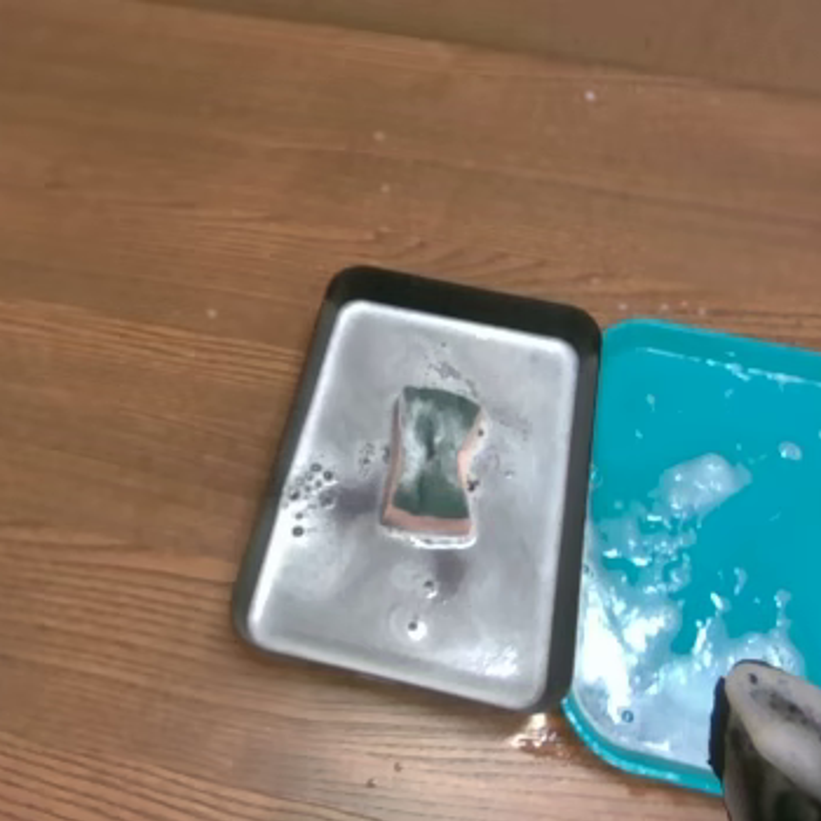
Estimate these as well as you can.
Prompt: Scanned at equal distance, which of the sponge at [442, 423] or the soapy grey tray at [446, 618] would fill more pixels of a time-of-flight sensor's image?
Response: the soapy grey tray

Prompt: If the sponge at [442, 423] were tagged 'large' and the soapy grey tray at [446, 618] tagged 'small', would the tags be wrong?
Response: yes

